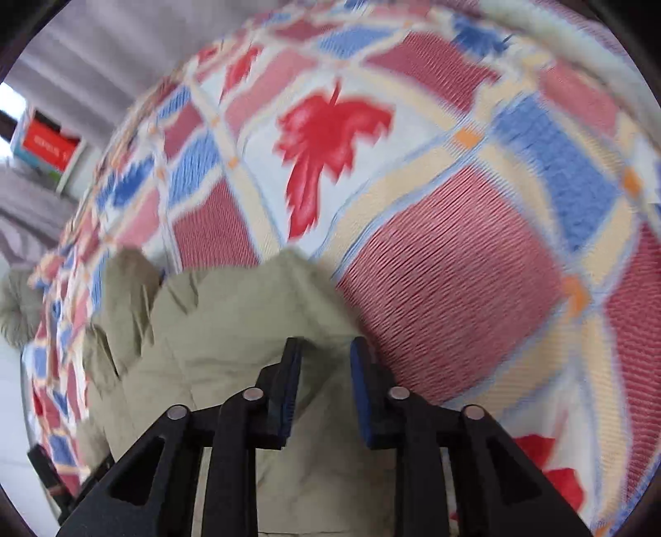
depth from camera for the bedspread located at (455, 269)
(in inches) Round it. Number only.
5
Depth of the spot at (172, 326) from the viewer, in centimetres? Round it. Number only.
17
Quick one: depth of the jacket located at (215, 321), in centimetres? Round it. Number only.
15
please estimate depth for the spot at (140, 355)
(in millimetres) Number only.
191
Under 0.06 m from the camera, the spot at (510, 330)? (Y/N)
N
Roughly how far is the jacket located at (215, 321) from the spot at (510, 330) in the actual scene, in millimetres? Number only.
166
